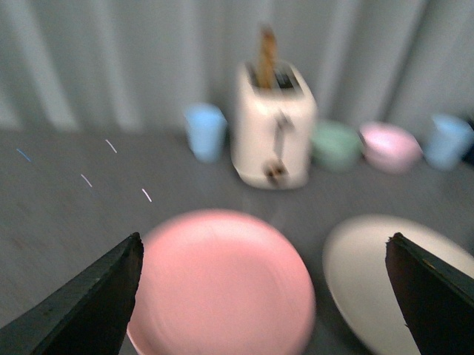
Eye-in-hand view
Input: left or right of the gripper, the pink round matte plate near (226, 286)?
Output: To reach the pink round matte plate near (226, 286), the hand has to go left.
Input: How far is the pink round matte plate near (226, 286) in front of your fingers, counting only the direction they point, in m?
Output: The pink round matte plate near (226, 286) lies ahead of the gripper tips, along the gripper axis, by 0.186 meters.
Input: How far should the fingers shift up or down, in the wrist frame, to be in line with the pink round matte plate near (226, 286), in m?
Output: Measured in the wrist cam image, the pink round matte plate near (226, 286)'s vertical distance from the end effector's aim line is 0.240 meters down.
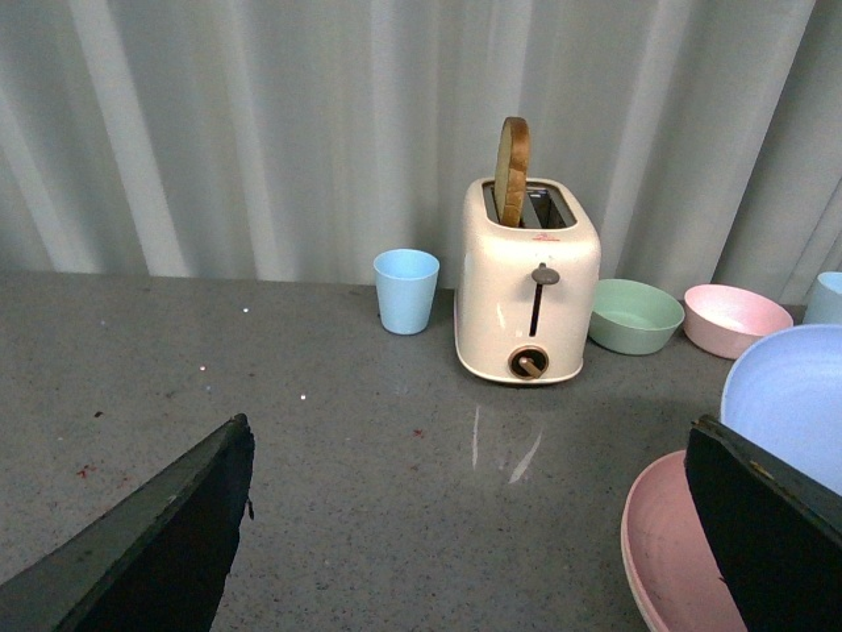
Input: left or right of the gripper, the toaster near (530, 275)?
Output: To reach the toaster near (530, 275), the hand has to go right.
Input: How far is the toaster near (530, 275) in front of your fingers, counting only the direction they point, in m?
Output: The toaster near (530, 275) lies ahead of the gripper tips, along the gripper axis, by 0.364 meters.
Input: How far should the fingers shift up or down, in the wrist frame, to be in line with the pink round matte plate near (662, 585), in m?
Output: Measured in the wrist cam image, the pink round matte plate near (662, 585)'s vertical distance from the end effector's aim line is 0.273 meters down.
